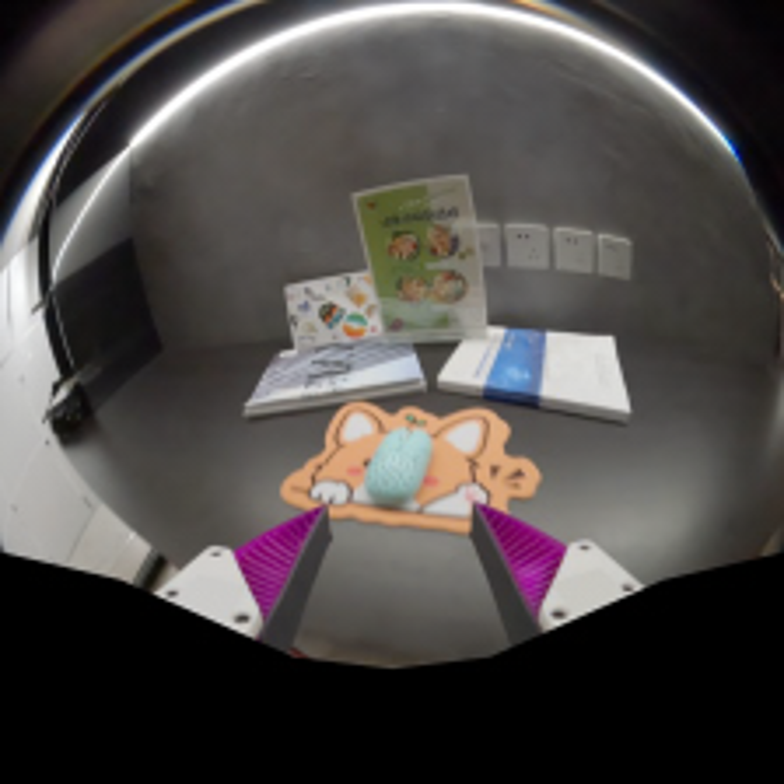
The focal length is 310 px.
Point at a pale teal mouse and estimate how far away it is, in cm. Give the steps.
Pixel: (397, 467)
Endpoints: (375, 453), (422, 477)
Span in pixels = sqrt((422 - 375)^2 + (477 - 453)^2) = 53 px
Physical span: about 5.4 cm
Depth = focal length * physical span / span in pixels = 310 * 5.4 / 53 = 31.6 cm
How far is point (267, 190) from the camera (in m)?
0.551
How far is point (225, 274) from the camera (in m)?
0.691
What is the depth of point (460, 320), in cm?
55.9
